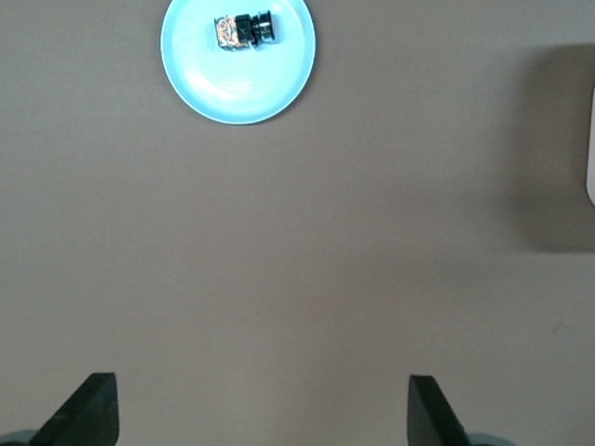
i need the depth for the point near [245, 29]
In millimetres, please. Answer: 573 mm
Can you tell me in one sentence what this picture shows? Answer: A light blue plate holding a small black and silvery part sits on a plain grey-brown surface, with two dark gripper fingers at the bottom edge.
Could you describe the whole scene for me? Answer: The camera looks down on a mostly bare grey-brown surface, with a round light blue plate at the top that has a small black and silvery item on it. Two dark gripper fingers reach in from the bottom corners, apart from each other with nothing between them. At the right edge, a sliver of a pale object shows beside a soft shadow.
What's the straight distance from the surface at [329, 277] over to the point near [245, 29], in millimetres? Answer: 324 mm
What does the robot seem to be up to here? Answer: It may be picking up or placing a small part on a plate, though the photo alone doesn't make that certain.
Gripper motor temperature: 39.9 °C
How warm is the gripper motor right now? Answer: 39.9 °C
